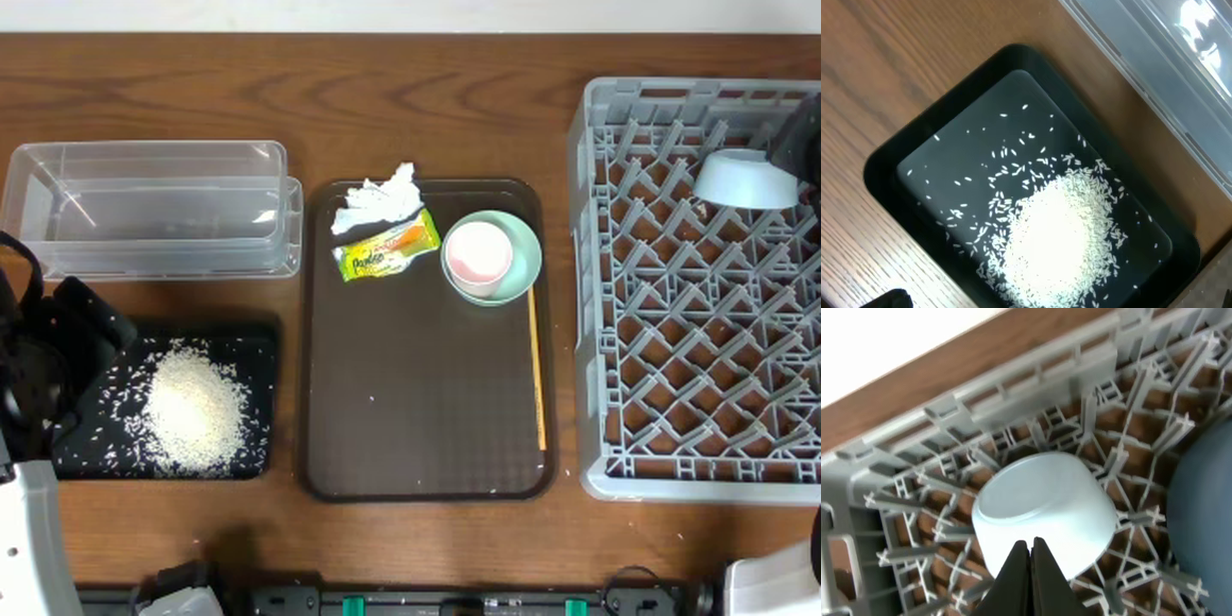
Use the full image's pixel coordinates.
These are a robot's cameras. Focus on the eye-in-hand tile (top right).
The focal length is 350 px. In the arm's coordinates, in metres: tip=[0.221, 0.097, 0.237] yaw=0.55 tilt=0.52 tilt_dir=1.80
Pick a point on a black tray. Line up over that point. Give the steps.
Black tray: at (937, 162)
Going straight down, the gripper lands at: (1020, 226)
Gap right in the picture ≈ -0.079 m
Gap up in the picture ≈ 0.060 m
Picture right, in the arm's axes = (cos(yaw), sin(yaw)) = (cos(0.55), sin(0.55)) = (0.853, 0.523)
Picture up, in the arm's axes = (-sin(yaw), cos(yaw)) = (-0.523, 0.853)
Move = gap right × picture right + gap up × picture up = -0.079 × (0.853, 0.523) + 0.060 × (-0.523, 0.853) = (-0.099, 0.010) m
New position = tip + move = (0.221, 0.097) + (-0.099, 0.010) = (0.122, 0.107) m
Length of the move = √((-0.099)² + 0.010²) = 0.100 m
Lined up already (within 0.02 m)? 0.100 ≥ 0.02, so no
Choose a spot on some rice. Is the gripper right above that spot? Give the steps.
Rice: at (1059, 237)
Going straight down, the gripper lands at: (1020, 226)
Gap right in the picture ≈ 0.038 m
Gap up in the picture ≈ -0.010 m
Picture right, in the arm's axes = (cos(yaw), sin(yaw)) = (cos(0.55), sin(0.55)) = (0.853, 0.523)
Picture up, in the arm's axes = (-sin(yaw), cos(yaw)) = (-0.523, 0.853)
Move = gap right × picture right + gap up × picture up = 0.038 × (0.853, 0.523) + (-0.010) × (-0.523, 0.853) = (0.038, 0.011) m
New position = tip + move = (0.221, 0.097) + (0.038, 0.011) = (0.259, 0.108) m
Length of the move = √(0.038² + 0.011²) = 0.040 m
Lined up (within 0.02 m)? 0.040 ≥ 0.02, so no
